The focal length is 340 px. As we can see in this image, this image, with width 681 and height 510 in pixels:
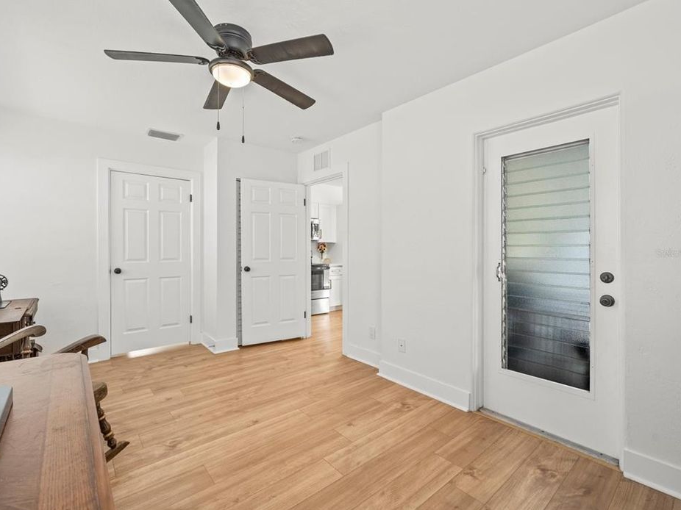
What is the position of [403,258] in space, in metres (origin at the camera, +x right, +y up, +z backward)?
(0.57, -0.03, -3.05)

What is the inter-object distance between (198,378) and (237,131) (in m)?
2.65

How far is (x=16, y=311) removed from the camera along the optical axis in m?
2.50

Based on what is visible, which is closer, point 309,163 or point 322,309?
point 309,163

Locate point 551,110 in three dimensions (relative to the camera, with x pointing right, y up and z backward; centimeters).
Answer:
(134, 92, -212)

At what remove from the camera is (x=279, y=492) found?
174 centimetres

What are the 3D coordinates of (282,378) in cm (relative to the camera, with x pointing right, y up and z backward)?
(-55, -117, -320)

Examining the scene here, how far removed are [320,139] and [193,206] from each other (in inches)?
72.5

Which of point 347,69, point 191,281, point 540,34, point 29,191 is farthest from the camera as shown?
point 191,281

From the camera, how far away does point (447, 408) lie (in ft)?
8.52

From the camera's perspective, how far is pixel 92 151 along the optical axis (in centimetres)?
368

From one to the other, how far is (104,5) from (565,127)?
279 centimetres

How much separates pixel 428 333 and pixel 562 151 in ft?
5.42

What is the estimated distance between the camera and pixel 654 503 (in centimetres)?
163

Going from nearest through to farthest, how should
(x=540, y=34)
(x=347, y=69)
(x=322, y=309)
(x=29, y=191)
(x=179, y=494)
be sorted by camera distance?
1. (x=179, y=494)
2. (x=540, y=34)
3. (x=347, y=69)
4. (x=29, y=191)
5. (x=322, y=309)

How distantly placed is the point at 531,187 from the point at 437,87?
1.11 metres

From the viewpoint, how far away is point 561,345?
2184mm

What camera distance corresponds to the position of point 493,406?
253 centimetres

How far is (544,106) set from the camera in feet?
7.05

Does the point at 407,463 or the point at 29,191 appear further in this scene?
the point at 29,191

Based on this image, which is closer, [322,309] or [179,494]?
[179,494]

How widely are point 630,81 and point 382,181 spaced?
1878 millimetres

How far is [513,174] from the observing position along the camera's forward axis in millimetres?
2428
